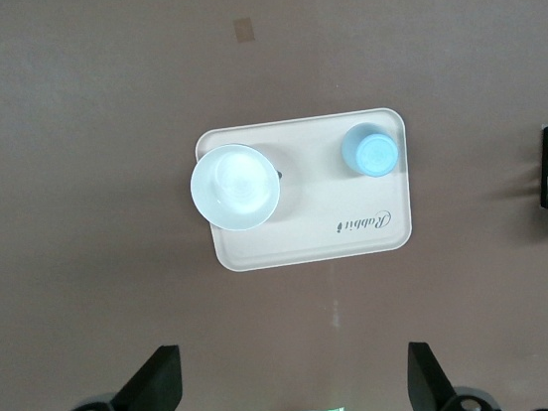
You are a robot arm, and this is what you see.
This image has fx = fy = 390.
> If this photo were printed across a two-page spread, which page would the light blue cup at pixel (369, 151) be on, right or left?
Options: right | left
right
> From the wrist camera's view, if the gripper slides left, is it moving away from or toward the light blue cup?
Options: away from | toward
away from
